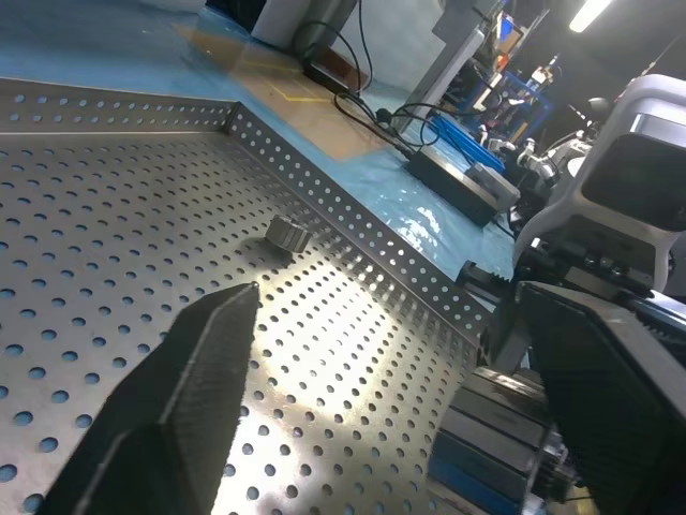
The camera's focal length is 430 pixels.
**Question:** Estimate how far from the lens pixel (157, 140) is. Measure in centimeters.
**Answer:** About 37.3 centimeters.

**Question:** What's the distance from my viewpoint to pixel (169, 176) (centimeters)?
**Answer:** Close to 34.4 centimeters.

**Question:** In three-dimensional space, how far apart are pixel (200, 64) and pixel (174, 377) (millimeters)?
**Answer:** Roughly 619 millimeters.

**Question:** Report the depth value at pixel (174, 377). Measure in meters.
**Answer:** 0.062 meters.

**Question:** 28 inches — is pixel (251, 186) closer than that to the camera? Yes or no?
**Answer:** Yes.

